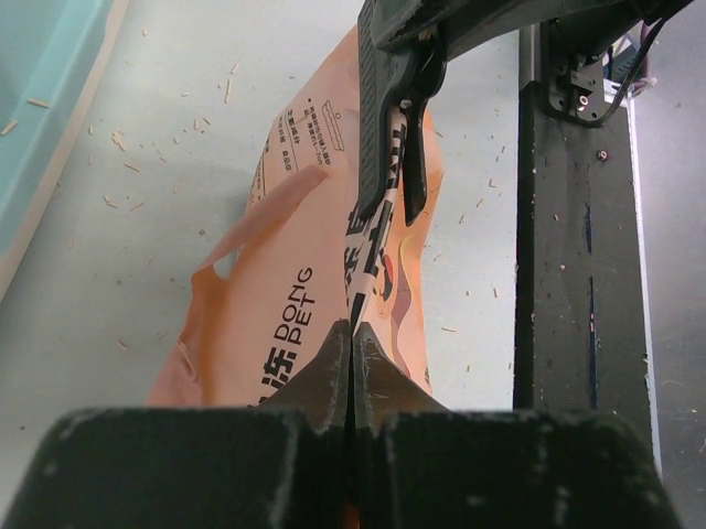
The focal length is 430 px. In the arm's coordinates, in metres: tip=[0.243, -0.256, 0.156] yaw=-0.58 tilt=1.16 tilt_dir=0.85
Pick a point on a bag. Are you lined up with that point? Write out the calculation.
Bag: at (260, 320)
Where the gripper would land if lowered straight down: (351, 319)
Offset right in the image ≈ -0.028 m
Offset up in the image ≈ 0.004 m
Image right, in the arm's axes = (cos(yaw), sin(yaw)) = (cos(-0.58), sin(-0.58)) = (0.836, -0.548)
Image up, in the arm's axes = (-sin(yaw), cos(yaw)) = (0.548, 0.836)
Move = offset right * image right + offset up * image up = -0.028 * (0.836, -0.548) + 0.004 * (0.548, 0.836) = (-0.021, 0.019) m
Goal = tip + move = (0.243, -0.256) + (-0.021, 0.019) = (0.222, -0.237) m
Length of the move = sqrt((-0.021)^2 + 0.019^2) = 0.028 m
Lined up (within 0.02 m)? 0.028 >= 0.02, so no
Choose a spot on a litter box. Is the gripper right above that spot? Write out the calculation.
Litter box: at (57, 43)
Where the gripper would land if lowered straight down: (351, 319)
Offset right in the image ≈ -0.123 m
Offset up in the image ≈ 0.127 m
Image right, in the arm's axes = (cos(yaw), sin(yaw)) = (cos(-0.58), sin(-0.58)) = (0.836, -0.548)
Image up, in the arm's axes = (-sin(yaw), cos(yaw)) = (0.548, 0.836)
Move = offset right * image right + offset up * image up = -0.123 * (0.836, -0.548) + 0.127 * (0.548, 0.836) = (-0.033, 0.174) m
Goal = tip + move = (0.243, -0.256) + (-0.033, 0.174) = (0.210, -0.082) m
Length of the move = sqrt((-0.033)^2 + 0.174^2) = 0.177 m
Lined up (within 0.02 m)? 0.177 >= 0.02, so no
